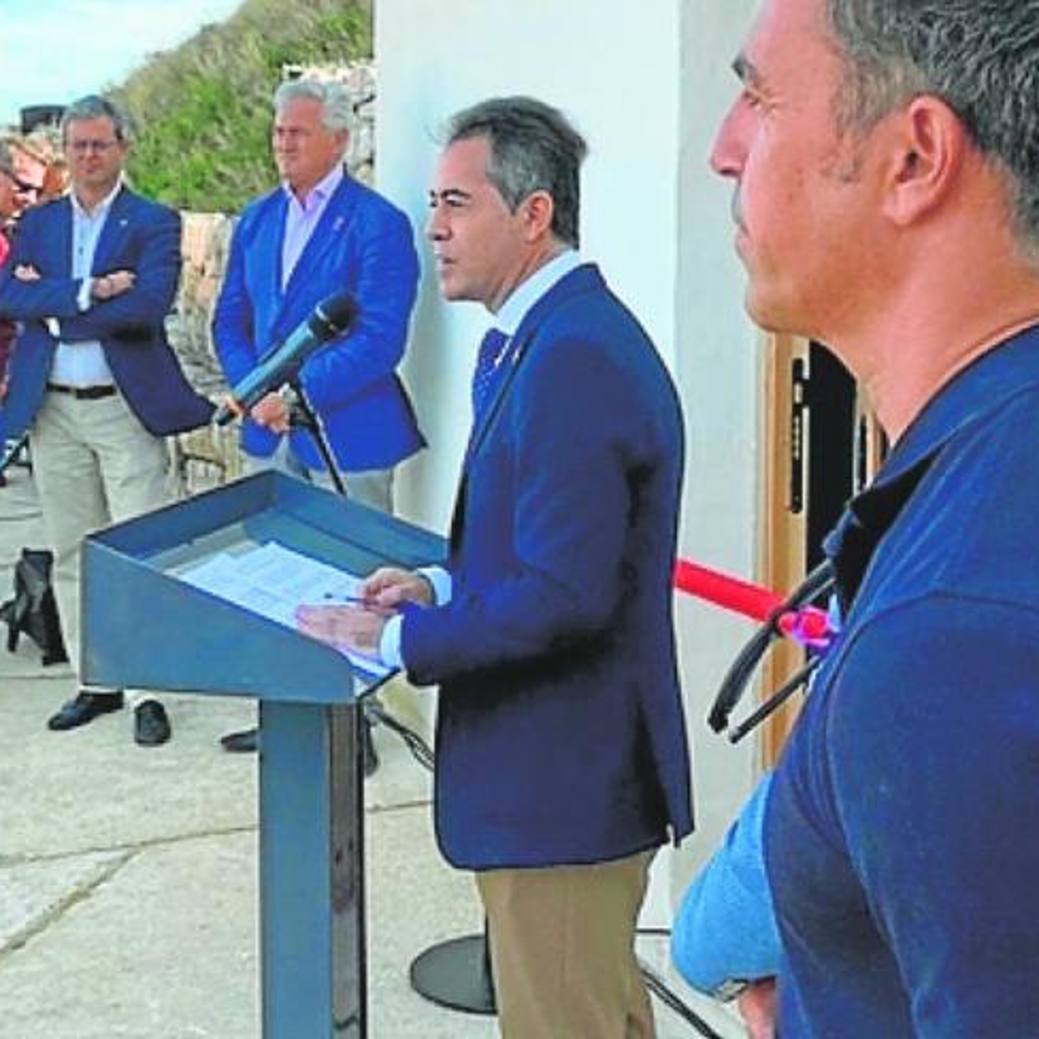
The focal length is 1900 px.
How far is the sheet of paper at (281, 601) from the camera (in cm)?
254.9
